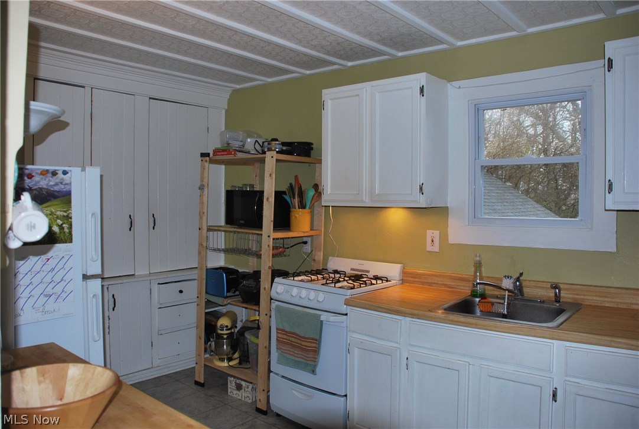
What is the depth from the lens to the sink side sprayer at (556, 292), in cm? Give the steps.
Opposite edges: (553, 282), (559, 303)
Real size parallel to the image plane: about 10.9 cm
Size in pixels = sqrt((559 - 553)^2 + (303 - 282)^2) = 22 px
Focal length: about 480 px
Depth = focal length * real size / size in pixels = 480 * 10.9 / 22 = 237.8 cm
